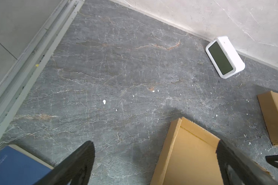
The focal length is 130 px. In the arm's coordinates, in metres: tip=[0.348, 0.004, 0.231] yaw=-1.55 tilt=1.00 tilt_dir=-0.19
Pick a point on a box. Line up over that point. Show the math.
Box: pixel (186, 161)
Spot straight below the gripper: (124, 150)
Gap right in the picture ≈ 0.156 m
Gap up in the picture ≈ -0.023 m
Picture right, in the arm's axes = (cos(yaw), sin(yaw)) = (cos(-1.55), sin(-1.55)) = (0.021, -1.000)
Picture up, in the arm's axes = (-sin(yaw), cos(yaw)) = (1.000, 0.021)
Move = gap right × picture right + gap up × picture up = 0.156 × (0.021, -1.000) + (-0.023) × (1.000, 0.021) = (-0.020, -0.156) m
New position = tip + move = (0.348, 0.004) + (-0.020, -0.156) = (0.328, -0.152) m
Distance to move = √((-0.020)² + (-0.156)²) = 0.157 m
Lined up before the move (within 0.02 m)? 0.157 ≥ 0.02, so no
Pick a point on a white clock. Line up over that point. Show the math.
White clock: pixel (225, 56)
Spot straight below the gripper: (124, 150)
Gap right in the picture ≈ 0.303 m
Gap up in the picture ≈ 0.260 m
Picture right, in the arm's axes = (cos(yaw), sin(yaw)) = (cos(-1.55), sin(-1.55)) = (0.021, -1.000)
Picture up, in the arm's axes = (-sin(yaw), cos(yaw)) = (1.000, 0.021)
Move = gap right × picture right + gap up × picture up = 0.303 × (0.021, -1.000) + 0.260 × (1.000, 0.021) = (0.266, -0.298) m
New position = tip + move = (0.348, 0.004) + (0.266, -0.298) = (0.614, -0.294) m
Distance to move = √(0.266² + (-0.298)²) = 0.399 m
Lined up before the move (within 0.02 m)? 0.399 ≥ 0.02, so no
